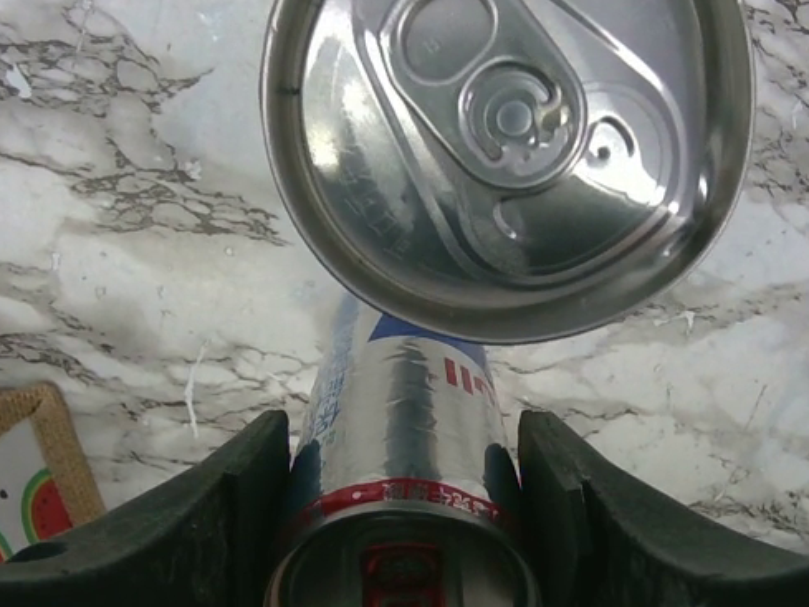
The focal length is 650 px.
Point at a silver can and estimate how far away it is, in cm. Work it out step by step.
Location: (404, 606)
Edges: (288, 491), (519, 536)
Size in pixels = sqrt((519 - 288)^2 + (536 - 491)^2) = 235 px
Actual size: about 4.2 cm
Depth = focal length * actual size / size in pixels = 650 * 4.2 / 235 = 11.6 cm
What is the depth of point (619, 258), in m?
0.079
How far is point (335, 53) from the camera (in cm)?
6.9
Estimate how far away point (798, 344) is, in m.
0.254
